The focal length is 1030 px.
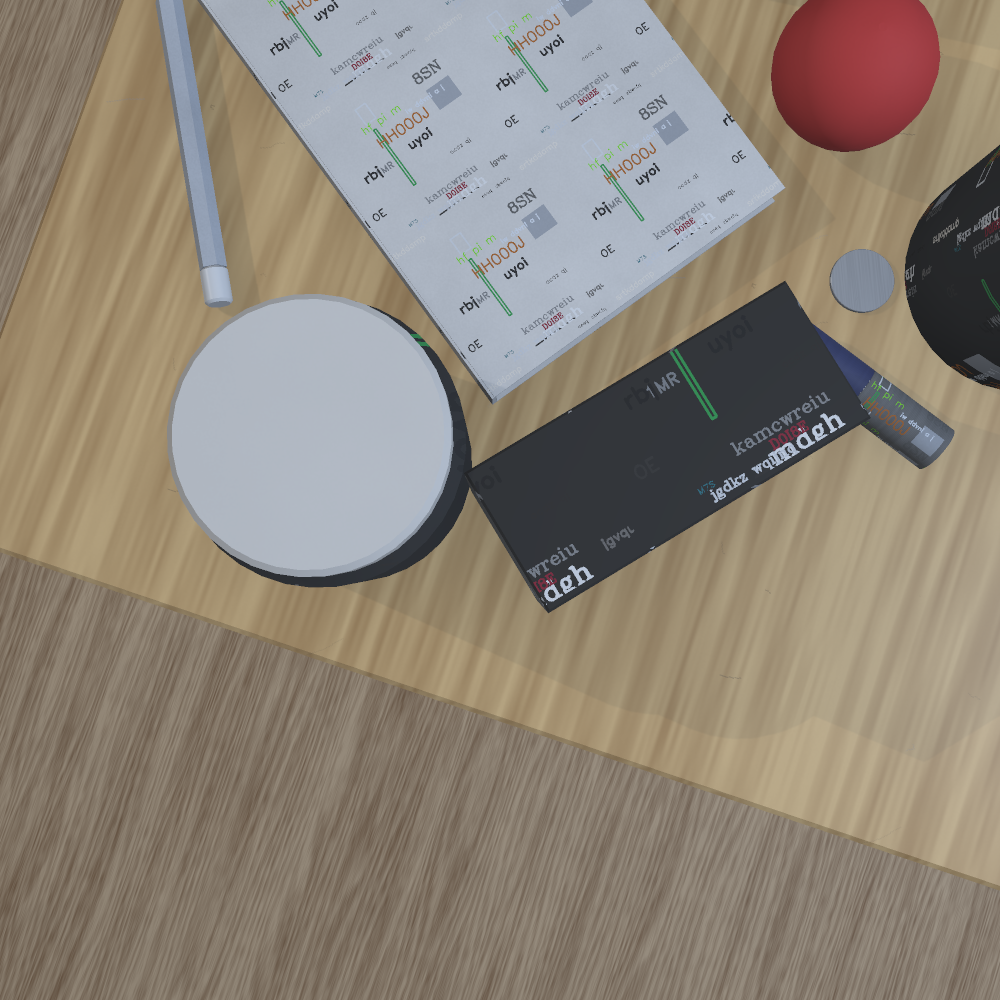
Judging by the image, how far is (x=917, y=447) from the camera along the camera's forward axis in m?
0.373

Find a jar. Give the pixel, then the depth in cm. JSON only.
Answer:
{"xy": [319, 442], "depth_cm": 29.1}

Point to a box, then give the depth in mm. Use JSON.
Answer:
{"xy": [665, 447], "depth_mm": 297}

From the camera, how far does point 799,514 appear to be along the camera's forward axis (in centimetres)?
38.8

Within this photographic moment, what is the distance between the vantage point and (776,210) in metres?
0.394

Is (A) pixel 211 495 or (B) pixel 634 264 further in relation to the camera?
(B) pixel 634 264

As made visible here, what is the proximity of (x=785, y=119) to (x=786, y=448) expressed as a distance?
5.79 inches

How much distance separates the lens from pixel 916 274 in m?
0.376

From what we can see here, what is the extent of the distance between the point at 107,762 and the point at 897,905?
2.568 ft

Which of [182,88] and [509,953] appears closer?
[182,88]

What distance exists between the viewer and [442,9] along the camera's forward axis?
38.2cm

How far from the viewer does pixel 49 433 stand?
15.32 inches

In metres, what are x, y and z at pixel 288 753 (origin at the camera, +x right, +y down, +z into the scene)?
(-0.207, 0.248, 1.013)

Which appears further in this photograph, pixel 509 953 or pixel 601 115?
pixel 509 953

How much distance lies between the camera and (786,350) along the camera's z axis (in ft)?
0.979

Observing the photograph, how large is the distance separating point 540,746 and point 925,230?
28.89 inches

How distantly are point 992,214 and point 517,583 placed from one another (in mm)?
199

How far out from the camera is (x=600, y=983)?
1002mm

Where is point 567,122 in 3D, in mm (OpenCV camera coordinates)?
(25, -139, 380)
